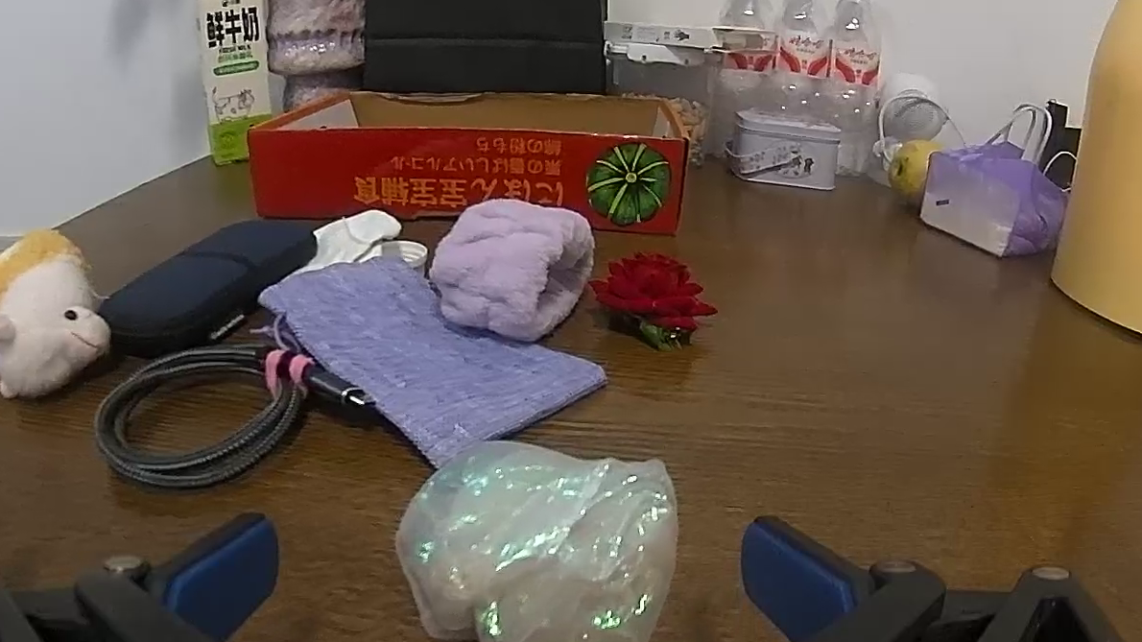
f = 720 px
Turn this photo 90° to the right: does the red flower at (656,290) end up above or below the yellow-white plush sheep at (22,307)?
1. below 2. above
1
If you walked around to the far side and faced the camera, would the yellow-white plush sheep at (22,307) be on your left or right relative to the red flower at (656,290)?
1. left 2. right
2
